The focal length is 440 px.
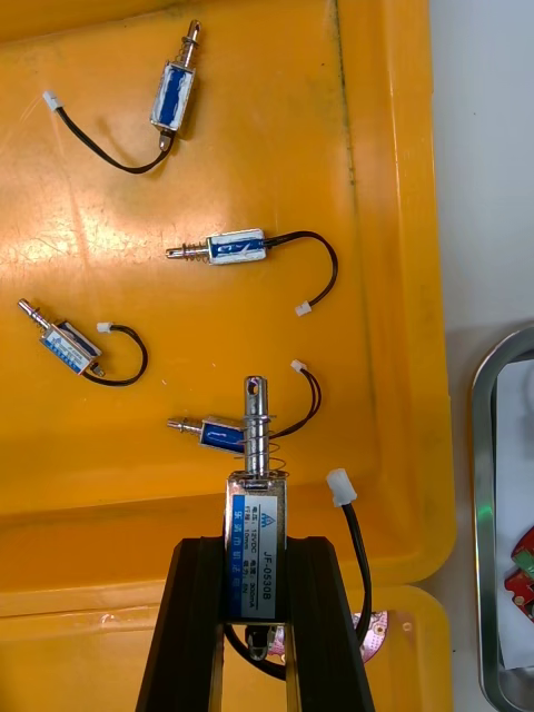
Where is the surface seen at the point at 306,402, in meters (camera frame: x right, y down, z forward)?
(0.030, 0.034, 0.260)

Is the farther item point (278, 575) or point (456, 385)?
point (456, 385)

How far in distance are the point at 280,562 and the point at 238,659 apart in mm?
273

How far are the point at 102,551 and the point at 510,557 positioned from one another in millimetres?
251

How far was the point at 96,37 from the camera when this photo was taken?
220mm

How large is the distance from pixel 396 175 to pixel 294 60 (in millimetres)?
100

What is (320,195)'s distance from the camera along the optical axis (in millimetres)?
233

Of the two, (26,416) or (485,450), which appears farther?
(26,416)

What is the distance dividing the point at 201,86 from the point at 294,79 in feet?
0.156

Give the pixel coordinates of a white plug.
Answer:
(342, 487)

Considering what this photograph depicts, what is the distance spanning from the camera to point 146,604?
0.221 metres

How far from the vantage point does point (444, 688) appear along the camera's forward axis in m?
0.222

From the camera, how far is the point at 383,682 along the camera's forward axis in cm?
30.1

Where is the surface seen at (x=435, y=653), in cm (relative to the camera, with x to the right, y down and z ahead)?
(9.0, 15.5, 21.7)

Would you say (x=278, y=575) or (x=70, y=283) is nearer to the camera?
(x=278, y=575)

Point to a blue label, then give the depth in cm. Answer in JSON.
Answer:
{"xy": [255, 501], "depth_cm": 9.8}

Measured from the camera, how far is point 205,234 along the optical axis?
24.1cm

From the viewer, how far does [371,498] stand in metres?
0.253

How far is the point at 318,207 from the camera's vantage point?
0.234 m
